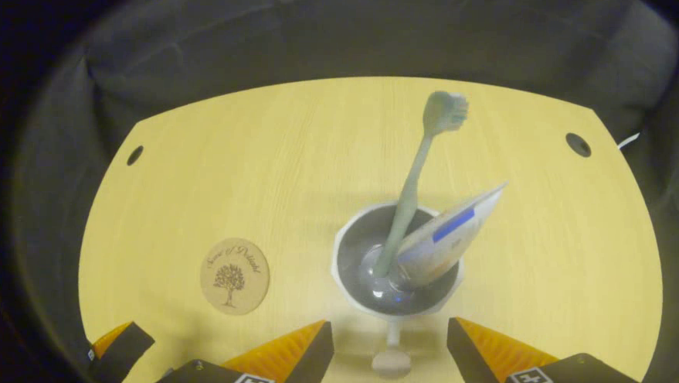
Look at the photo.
the desk at (548, 256) ↔ the coaster at (235, 276) distance: 33.9 centimeters
lens-to-coaster at (235, 276) distance: 23.5 centimeters
the point at (255, 274)/the point at (354, 347) farther from lens: The point at (255, 274)
farther object (the desk at (548, 256) | the point at (178, 256)): The point at (178, 256)
depth at the point at (460, 70): 39.1 centimeters
line length the point at (463, 156) to the point at (460, 70): 26.4 centimeters
farther one between the point at (269, 282) and the point at (463, 156): The point at (463, 156)
